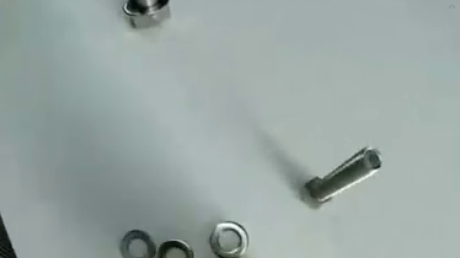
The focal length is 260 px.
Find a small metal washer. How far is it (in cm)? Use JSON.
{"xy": [224, 227], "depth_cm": 12.8}
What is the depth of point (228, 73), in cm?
15.8
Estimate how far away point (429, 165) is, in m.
0.137
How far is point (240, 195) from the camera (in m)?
0.134
